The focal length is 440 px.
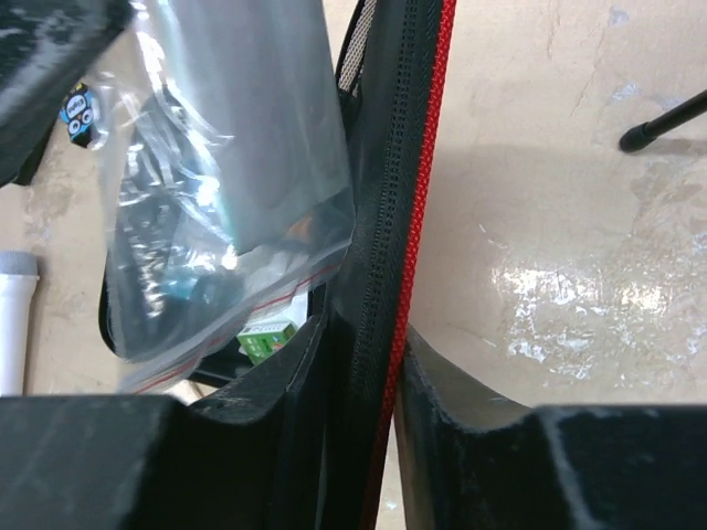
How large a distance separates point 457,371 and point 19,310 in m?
0.593

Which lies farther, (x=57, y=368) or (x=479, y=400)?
(x=57, y=368)

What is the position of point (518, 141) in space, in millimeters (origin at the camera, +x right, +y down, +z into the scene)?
(137, -114, 380)

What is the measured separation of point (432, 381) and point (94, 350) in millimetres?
523

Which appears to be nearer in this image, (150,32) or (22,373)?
(150,32)

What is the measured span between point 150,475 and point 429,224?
37.6 centimetres

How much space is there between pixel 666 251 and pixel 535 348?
0.126 m

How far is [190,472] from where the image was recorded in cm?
3.9

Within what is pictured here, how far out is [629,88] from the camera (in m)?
0.358

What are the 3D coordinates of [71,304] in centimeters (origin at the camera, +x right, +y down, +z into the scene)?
(-34.8, 3.9, 51.4)

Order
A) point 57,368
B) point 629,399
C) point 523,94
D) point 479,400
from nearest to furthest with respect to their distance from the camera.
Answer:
1. point 479,400
2. point 629,399
3. point 523,94
4. point 57,368

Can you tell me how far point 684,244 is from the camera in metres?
0.332

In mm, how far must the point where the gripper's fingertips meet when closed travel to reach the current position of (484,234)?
258

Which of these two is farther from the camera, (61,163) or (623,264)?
(61,163)

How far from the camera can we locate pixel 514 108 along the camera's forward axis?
385 millimetres

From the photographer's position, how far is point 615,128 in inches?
14.07

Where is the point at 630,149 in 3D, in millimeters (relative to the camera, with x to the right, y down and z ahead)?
(217, -99, 348)

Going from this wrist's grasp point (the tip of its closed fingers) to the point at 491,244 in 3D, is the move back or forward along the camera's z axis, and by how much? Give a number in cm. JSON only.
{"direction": "forward", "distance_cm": 22.6}

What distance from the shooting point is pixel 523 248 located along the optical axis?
36.7cm

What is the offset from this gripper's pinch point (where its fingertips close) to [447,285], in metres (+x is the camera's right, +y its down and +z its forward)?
(0.077, -0.006, 0.233)

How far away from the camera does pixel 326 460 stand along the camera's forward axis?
0.118 metres

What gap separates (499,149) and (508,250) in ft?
0.298

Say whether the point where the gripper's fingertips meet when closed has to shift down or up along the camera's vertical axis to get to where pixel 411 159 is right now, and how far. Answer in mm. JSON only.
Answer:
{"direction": "up", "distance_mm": 44}

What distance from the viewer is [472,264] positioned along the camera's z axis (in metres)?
0.379

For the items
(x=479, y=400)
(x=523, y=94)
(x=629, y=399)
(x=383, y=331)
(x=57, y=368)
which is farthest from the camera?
(x=57, y=368)

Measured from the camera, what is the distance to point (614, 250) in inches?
13.63
